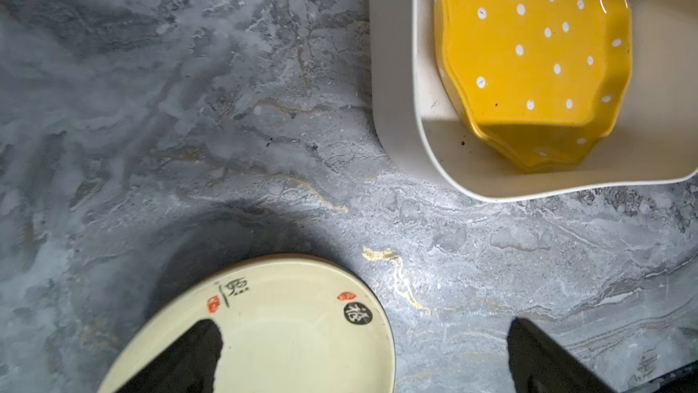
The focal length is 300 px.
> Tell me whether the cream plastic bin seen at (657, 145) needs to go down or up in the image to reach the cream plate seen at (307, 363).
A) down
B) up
A
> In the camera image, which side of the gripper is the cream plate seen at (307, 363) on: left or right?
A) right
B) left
B
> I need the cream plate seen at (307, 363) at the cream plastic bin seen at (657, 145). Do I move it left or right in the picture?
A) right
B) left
A
